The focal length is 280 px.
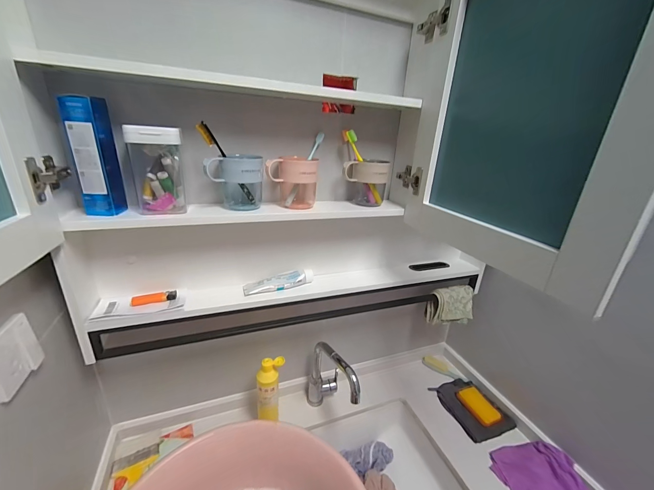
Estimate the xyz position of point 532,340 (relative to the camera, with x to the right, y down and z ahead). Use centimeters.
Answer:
(52.5, 24.3, 72.6)

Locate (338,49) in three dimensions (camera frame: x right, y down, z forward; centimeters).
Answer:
(2.5, -41.0, 59.7)

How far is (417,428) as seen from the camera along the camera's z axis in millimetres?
817

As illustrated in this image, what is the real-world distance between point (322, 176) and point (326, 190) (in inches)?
1.37

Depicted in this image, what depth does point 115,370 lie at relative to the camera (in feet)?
2.298

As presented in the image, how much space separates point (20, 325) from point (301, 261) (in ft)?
1.819

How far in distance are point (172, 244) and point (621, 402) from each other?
3.296 ft

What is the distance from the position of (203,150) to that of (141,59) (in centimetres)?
18.3

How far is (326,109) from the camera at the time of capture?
2.184ft

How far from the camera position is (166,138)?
0.472m

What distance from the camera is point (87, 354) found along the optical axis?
1.749 feet

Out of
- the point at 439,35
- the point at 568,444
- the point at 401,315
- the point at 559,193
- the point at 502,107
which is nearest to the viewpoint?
the point at 559,193

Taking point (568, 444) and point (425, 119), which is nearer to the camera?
point (425, 119)

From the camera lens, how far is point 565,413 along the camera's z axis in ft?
2.259

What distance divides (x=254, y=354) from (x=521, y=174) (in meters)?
0.811

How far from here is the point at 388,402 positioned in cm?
92.1

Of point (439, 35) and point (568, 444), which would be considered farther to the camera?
point (568, 444)

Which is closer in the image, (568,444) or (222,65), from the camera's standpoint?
(222,65)

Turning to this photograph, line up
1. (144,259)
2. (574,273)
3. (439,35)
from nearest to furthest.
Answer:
(574,273) < (439,35) < (144,259)

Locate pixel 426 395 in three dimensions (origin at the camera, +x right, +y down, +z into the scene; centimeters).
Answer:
(31.1, 47.0, 88.7)

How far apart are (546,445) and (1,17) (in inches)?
50.56

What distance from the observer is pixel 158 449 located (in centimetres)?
68.7

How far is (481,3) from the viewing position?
0.464 meters
